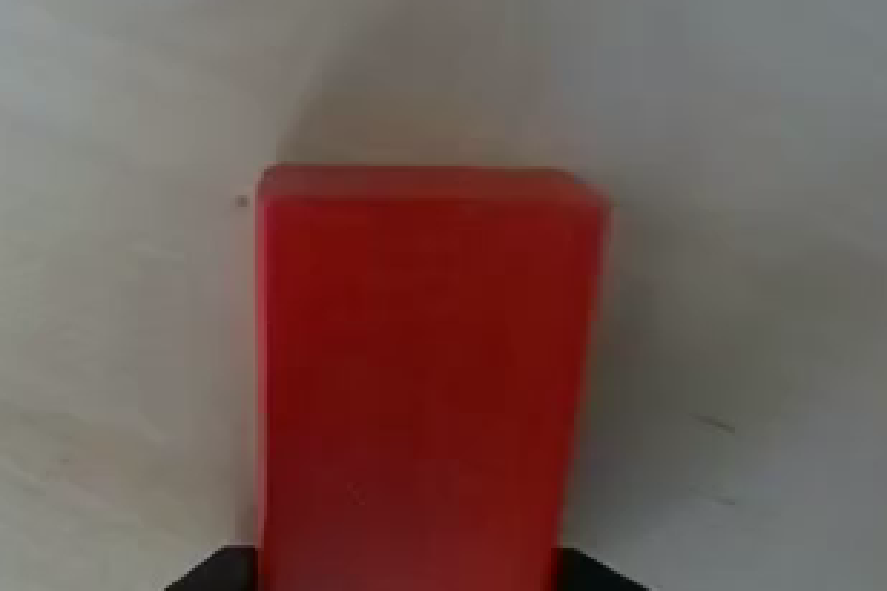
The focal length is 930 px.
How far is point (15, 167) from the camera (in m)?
0.092
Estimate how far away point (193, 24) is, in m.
0.087
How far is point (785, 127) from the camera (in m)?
0.091
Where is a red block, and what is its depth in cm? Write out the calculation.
Pixel: (426, 265)
Edge pixels: (262, 448), (569, 448)
Apparent span = 569 - 262 = 307 px
Real span ~ 2.9 cm
Depth = focal length * real span / apparent span = 930 * 2.9 / 307 = 8.8 cm
